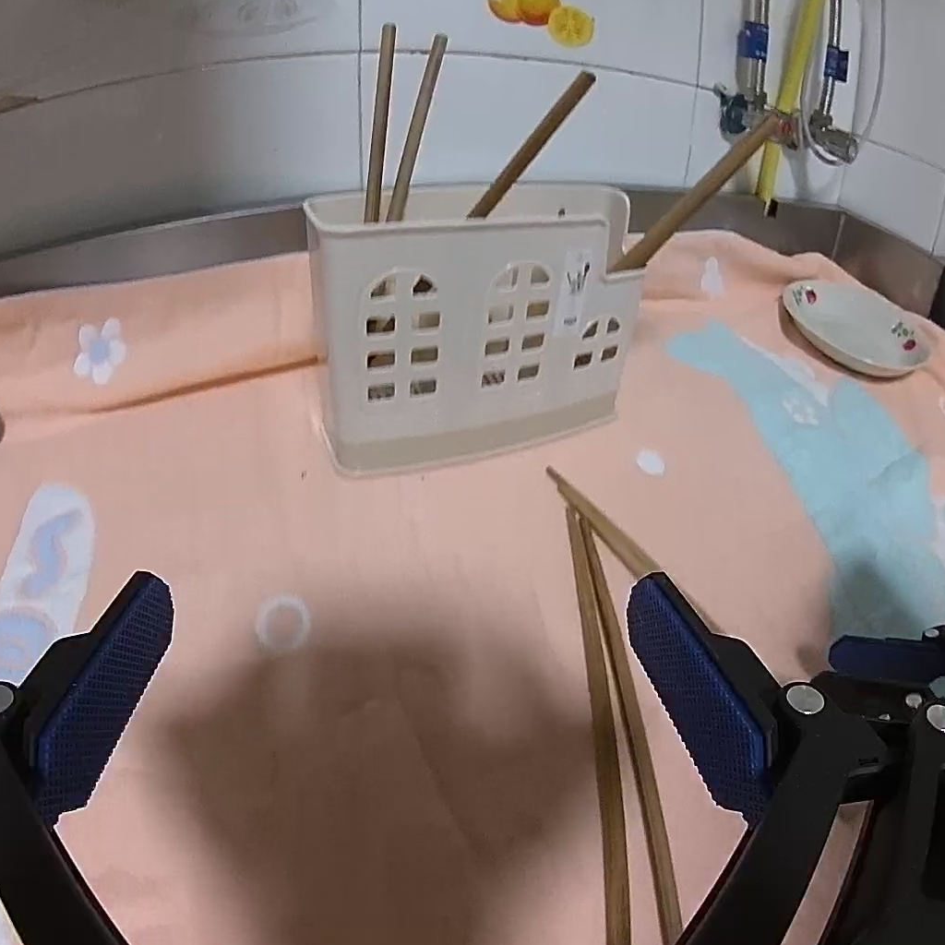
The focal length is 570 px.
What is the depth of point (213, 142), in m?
0.353
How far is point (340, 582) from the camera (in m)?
0.259
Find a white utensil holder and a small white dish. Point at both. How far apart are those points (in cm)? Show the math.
White utensil holder: pixel (468, 339), depth ≈ 28.5 cm
Small white dish: pixel (853, 327), depth ≈ 47.5 cm
Difference across the image ≈ 46.9 cm
Depth difference = 47.5 - 28.5 = 19.0 cm
Distance = sqrt(difference across the image^2 + depth difference^2) = sqrt(46.9^2 + 19.0^2) = 50.6 cm
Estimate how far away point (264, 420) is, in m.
0.361
